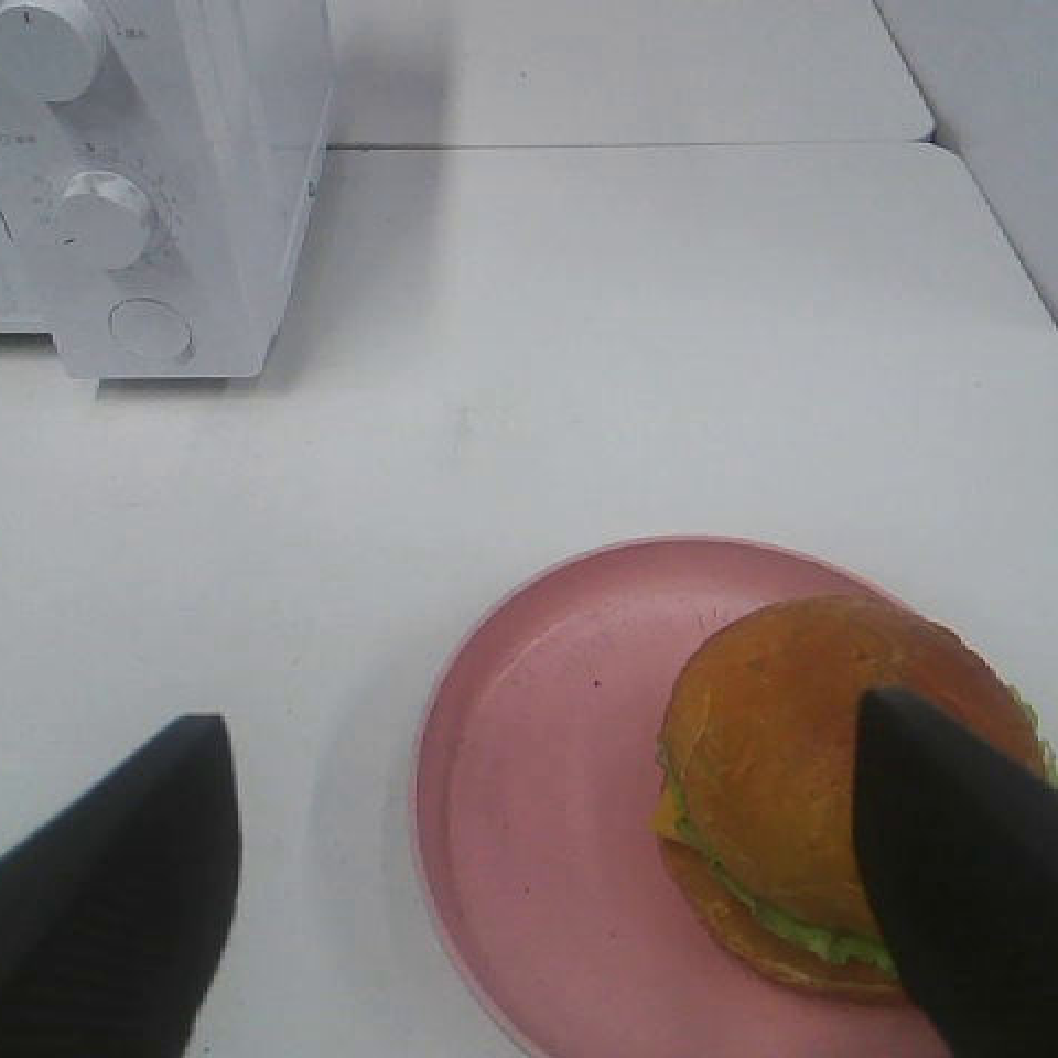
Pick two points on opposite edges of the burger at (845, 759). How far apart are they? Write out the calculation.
Real span ≈ 11.6 cm
Endpoints: (717, 940), (940, 628)
Apparent span = sqrt((940 - 717)^2 + (940 - 628)^2) = 384 px
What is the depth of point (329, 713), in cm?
41.6
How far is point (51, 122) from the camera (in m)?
0.434
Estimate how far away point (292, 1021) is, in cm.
34.0
